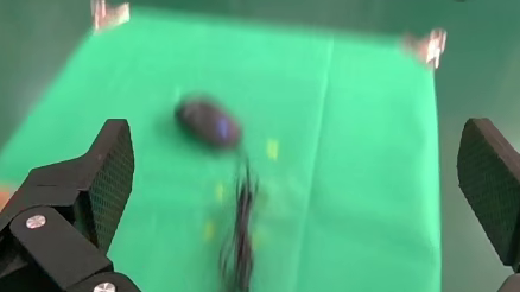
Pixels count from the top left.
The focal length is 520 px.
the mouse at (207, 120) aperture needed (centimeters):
5.6
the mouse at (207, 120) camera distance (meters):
0.676
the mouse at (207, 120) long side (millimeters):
96
